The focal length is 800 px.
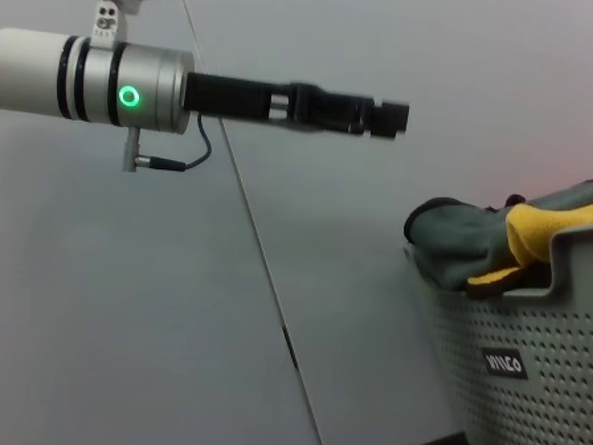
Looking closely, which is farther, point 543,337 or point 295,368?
point 295,368

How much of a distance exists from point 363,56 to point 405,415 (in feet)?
1.104

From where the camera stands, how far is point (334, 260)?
2.431ft

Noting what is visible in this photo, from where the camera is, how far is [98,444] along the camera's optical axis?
68.5cm

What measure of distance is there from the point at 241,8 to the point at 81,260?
269 millimetres

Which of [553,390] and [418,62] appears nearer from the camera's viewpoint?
[553,390]

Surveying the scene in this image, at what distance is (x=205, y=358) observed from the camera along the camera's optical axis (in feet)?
2.329

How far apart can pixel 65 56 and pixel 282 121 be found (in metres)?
0.147

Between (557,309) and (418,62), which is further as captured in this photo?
(418,62)

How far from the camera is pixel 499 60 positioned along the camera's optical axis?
2.578 feet

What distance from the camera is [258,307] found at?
72.3 centimetres

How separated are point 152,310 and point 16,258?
4.88 inches

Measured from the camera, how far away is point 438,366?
75.8 cm

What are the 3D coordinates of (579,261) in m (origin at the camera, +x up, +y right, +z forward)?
(-0.022, 0.157, 0.455)

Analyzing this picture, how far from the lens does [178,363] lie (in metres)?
0.704

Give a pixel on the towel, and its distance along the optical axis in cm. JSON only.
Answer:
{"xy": [470, 243], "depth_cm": 58.4}

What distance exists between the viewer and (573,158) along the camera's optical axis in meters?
0.797

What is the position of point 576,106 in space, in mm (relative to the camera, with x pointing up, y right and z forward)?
(113, 272, 801)
